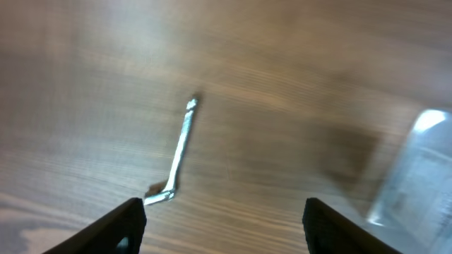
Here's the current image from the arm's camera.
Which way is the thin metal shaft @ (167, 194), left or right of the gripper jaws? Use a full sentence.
To grasp the thin metal shaft @ (167, 194), the jaws have to slide left.
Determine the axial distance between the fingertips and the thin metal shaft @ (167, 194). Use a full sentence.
Along the tool axis, the thin metal shaft @ (167, 194) sits beyond the tool tip by 5.6 in.
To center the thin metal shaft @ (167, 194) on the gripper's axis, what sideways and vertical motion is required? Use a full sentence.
The in-plane displacement from the gripper axis to the thin metal shaft @ (167, 194) amounts to 2.8 in to the left and 4.8 in down.
